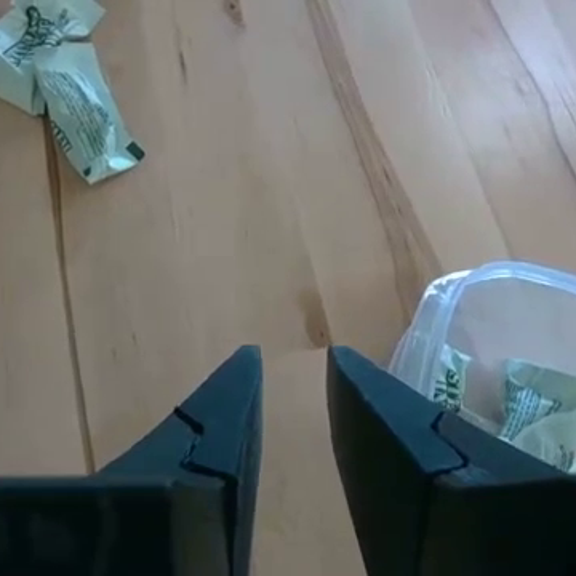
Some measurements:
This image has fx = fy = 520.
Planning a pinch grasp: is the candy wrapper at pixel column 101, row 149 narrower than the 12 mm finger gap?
No
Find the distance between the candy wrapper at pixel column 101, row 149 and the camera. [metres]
Depth: 0.180 m.
